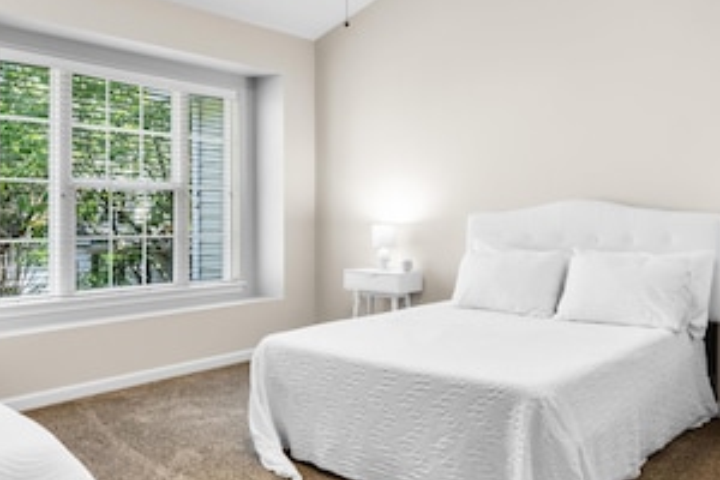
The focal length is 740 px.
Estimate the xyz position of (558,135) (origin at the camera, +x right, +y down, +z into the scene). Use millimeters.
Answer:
(1141, -617, 4420)

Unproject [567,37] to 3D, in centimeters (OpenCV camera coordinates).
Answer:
(118, -118, 435)

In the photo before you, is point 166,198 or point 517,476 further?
point 166,198

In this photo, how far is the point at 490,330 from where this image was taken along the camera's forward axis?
3.44m

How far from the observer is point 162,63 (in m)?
4.61

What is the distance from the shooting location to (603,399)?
2.77 meters

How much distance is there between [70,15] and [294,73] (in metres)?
1.82

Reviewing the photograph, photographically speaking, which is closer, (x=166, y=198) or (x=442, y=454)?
(x=442, y=454)

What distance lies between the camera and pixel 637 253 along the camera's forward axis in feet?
13.2

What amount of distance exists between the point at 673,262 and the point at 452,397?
1.72 metres

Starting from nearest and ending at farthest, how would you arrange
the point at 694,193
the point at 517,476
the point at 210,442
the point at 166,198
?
the point at 517,476
the point at 210,442
the point at 694,193
the point at 166,198

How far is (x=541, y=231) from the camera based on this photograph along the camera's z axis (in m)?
4.36

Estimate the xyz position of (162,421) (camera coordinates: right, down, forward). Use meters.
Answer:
(-0.98, 0.88, 3.57)

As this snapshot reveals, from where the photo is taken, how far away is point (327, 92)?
5.37 meters

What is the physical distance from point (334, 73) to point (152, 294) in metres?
2.05

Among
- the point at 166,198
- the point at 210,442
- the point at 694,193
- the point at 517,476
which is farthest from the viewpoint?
the point at 166,198

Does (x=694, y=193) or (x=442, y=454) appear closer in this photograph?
(x=442, y=454)

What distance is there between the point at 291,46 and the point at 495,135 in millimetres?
1619

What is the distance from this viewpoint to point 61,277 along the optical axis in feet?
13.6

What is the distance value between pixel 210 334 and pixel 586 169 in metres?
2.51

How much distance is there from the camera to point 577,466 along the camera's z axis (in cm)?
245

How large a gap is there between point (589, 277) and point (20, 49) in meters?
3.22

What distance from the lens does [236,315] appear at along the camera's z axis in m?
4.93
